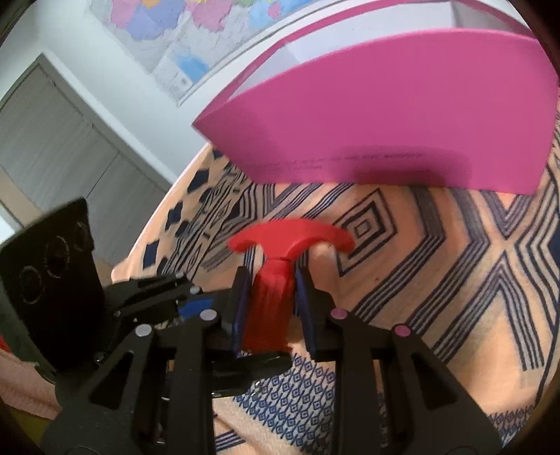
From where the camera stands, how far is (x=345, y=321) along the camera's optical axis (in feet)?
0.240

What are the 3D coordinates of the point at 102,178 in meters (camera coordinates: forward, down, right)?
(1.010, -0.257, -1.043)

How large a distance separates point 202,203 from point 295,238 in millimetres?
230

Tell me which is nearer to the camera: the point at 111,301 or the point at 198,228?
the point at 111,301

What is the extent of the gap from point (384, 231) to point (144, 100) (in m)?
0.983

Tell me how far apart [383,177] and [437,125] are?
0.213 ft

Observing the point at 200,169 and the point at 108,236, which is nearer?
the point at 200,169

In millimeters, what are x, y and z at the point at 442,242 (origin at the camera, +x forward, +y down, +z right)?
(98, 13, 102)

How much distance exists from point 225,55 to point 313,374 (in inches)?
22.26

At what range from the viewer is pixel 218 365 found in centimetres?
7.8

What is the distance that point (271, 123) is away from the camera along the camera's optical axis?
14.8cm

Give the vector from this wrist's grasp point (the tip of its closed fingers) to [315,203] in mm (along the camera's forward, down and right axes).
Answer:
(54, -51, 37)

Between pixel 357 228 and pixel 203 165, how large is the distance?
1.196 feet

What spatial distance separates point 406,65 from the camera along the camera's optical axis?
63 mm

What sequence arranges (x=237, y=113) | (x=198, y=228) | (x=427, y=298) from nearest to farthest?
(x=427, y=298) < (x=237, y=113) < (x=198, y=228)

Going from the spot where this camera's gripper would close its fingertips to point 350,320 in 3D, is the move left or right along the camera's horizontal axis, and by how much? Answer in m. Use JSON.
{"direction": "right", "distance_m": 0.030}

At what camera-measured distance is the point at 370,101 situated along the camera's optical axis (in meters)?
0.093

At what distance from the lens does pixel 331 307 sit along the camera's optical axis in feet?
0.282

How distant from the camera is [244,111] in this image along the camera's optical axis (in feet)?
0.479

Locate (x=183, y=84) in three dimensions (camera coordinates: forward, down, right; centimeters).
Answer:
(53.0, -41.8, -27.1)

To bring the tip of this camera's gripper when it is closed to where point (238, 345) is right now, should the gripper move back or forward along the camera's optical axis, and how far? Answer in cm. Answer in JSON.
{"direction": "back", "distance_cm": 5.9}

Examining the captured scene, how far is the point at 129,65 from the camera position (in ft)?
1.677

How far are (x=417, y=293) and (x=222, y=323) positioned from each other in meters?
0.101

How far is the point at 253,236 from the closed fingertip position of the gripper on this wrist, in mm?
30

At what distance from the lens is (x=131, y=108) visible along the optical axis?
0.803 metres

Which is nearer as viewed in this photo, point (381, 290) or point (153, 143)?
point (381, 290)

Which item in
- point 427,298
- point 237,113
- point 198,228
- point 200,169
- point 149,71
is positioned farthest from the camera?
point 149,71
